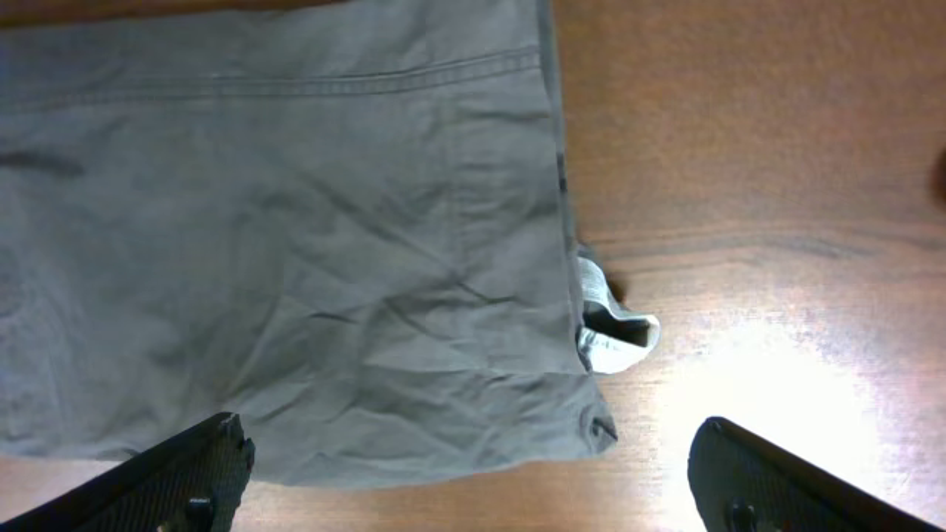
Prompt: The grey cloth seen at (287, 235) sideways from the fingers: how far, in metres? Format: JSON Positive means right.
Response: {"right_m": -0.116}

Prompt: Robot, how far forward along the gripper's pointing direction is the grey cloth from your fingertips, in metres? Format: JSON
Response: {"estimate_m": 0.211}

